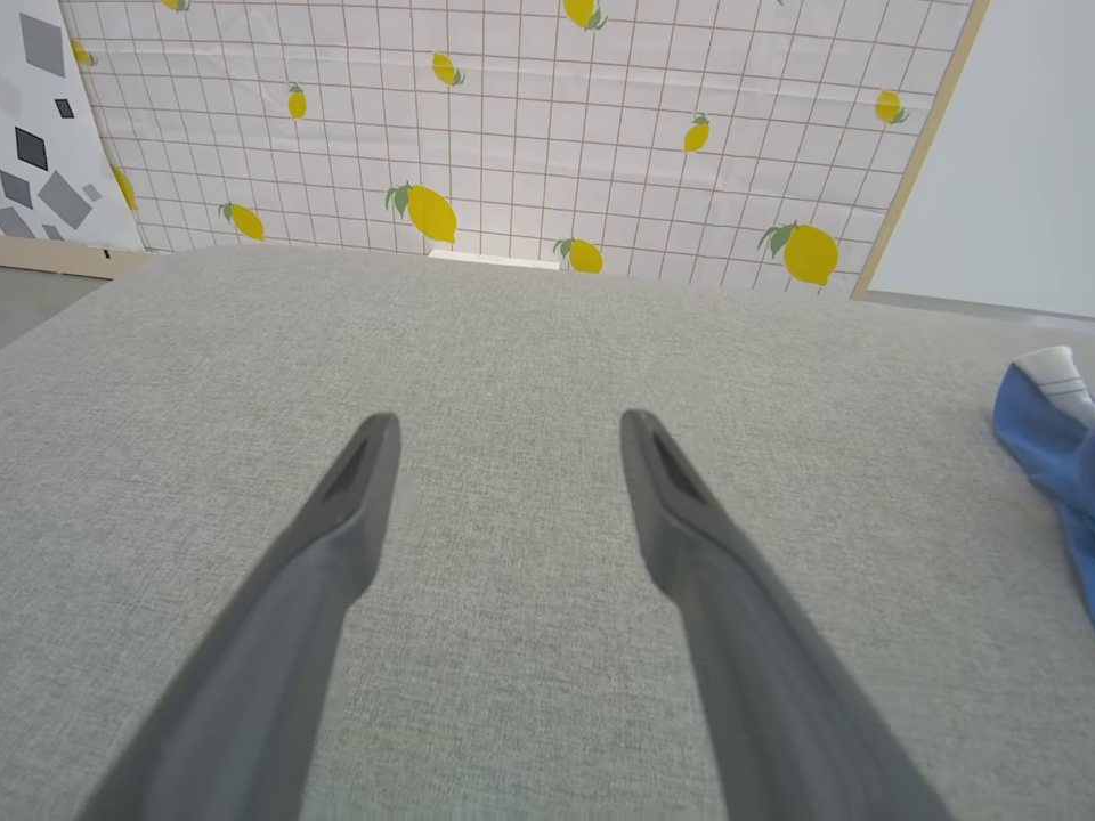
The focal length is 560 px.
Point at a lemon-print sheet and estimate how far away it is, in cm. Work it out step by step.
Pixel: (613, 138)
Edges: (105, 148), (913, 148)
Apparent size = 913 - 105 = 808 px
Real size ≈ 124.5 cm
Depth = focal length * real size / apparent size = 560 * 124.5 / 808 = 86.3 cm
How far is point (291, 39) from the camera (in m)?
0.792
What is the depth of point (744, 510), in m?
0.217
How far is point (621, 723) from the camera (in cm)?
15.8
